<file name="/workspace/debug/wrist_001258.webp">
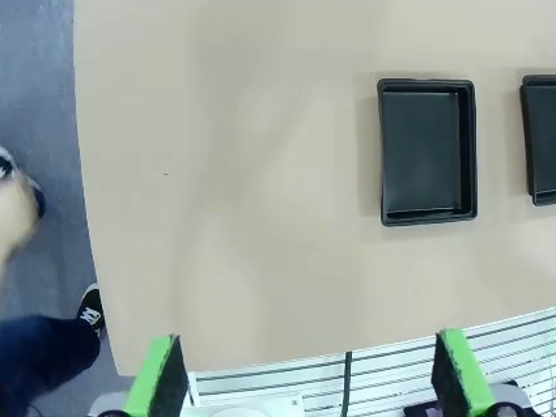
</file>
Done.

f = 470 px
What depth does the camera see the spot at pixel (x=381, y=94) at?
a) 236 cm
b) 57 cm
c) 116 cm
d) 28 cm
b)
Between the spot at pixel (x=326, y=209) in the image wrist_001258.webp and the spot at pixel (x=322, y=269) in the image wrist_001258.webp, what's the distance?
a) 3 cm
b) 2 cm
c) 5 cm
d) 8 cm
d)
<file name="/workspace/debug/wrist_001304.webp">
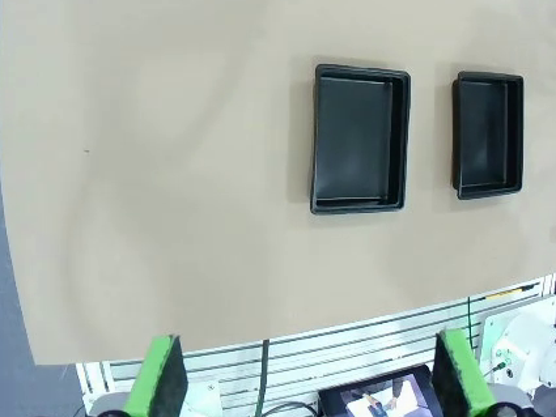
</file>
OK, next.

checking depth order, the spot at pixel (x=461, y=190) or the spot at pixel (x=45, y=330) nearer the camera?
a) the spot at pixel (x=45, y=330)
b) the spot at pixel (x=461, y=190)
a)
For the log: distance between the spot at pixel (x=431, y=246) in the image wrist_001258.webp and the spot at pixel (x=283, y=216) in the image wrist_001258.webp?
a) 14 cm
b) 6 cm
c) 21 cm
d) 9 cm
c)
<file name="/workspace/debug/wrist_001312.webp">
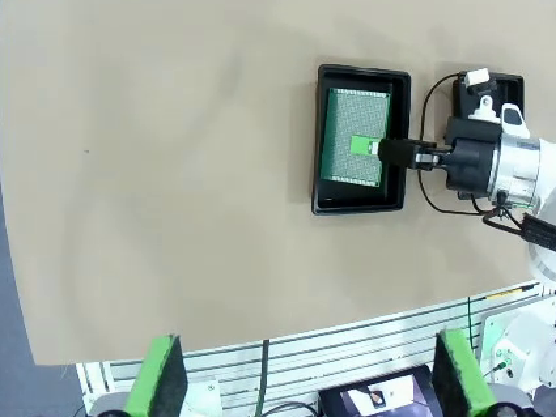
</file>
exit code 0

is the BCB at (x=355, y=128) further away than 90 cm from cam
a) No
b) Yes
a)
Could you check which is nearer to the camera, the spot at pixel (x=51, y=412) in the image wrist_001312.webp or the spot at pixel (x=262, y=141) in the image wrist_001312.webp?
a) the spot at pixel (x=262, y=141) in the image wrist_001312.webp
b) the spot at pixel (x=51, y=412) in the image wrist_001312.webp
a)
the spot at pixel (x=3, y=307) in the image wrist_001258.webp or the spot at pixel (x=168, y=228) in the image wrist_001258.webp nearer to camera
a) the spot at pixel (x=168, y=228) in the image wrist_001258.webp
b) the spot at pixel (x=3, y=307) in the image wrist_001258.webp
a)
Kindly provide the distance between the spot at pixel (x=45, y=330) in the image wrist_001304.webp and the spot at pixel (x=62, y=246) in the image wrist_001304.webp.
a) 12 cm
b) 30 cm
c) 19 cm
a)
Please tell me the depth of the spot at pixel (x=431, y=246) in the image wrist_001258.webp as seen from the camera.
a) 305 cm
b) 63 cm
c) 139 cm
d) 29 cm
b)
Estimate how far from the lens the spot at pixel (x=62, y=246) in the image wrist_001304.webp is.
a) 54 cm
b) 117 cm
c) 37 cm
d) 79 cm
a)
